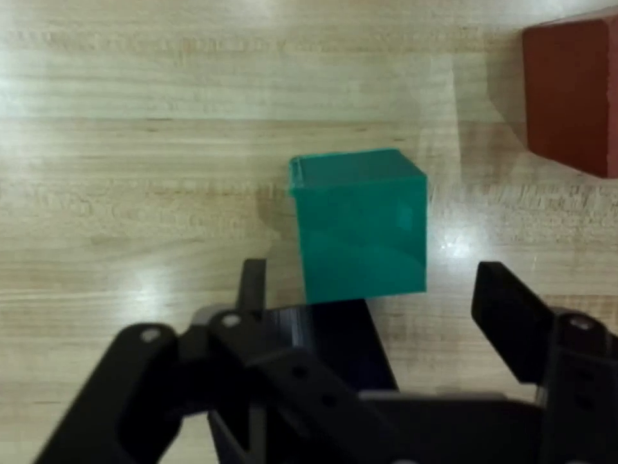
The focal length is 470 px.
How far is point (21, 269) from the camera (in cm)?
21.7
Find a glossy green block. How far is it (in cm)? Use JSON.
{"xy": [359, 191], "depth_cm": 15.6}
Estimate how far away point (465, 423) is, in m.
0.087
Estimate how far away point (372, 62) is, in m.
0.186
